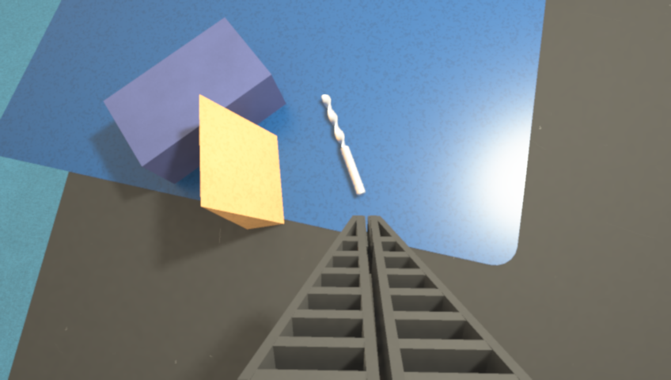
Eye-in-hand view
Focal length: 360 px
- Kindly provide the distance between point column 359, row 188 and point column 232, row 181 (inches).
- ~3.2 inches.
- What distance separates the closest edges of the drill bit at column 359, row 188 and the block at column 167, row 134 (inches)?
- ~1.1 inches.
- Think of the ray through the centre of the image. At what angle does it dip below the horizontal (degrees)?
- ~72°.
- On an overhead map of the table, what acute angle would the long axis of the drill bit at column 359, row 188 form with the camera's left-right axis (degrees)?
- ~72°.
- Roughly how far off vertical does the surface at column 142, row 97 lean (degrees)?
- ~90°.
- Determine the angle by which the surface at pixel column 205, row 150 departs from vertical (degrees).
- ~21°.
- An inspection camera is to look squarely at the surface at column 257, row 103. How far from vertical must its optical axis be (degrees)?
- ~90°.
